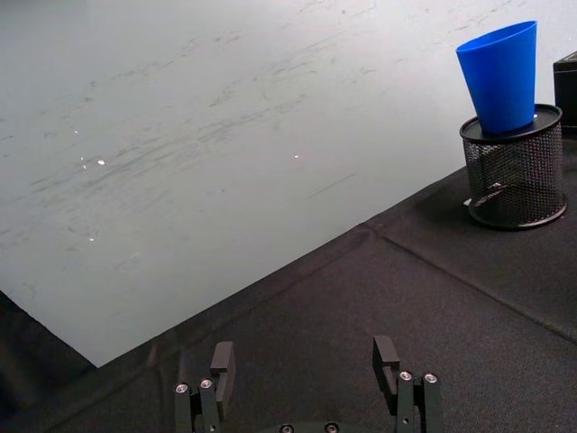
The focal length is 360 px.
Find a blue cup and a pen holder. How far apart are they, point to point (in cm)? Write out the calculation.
Blue cup: pixel (500, 78), depth ≈ 30.2 cm
Pen holder: pixel (516, 177), depth ≈ 32.8 cm
Difference in the image plane ≈ 8.8 cm
Depth difference = 32.8 - 30.2 = 2.6 cm
Total distance = √(difference in the image plane² + depth difference²) = √(8.8² + 2.6²) = 9.2 cm
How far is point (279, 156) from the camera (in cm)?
69.1
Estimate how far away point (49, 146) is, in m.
0.569
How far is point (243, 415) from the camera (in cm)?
28.1
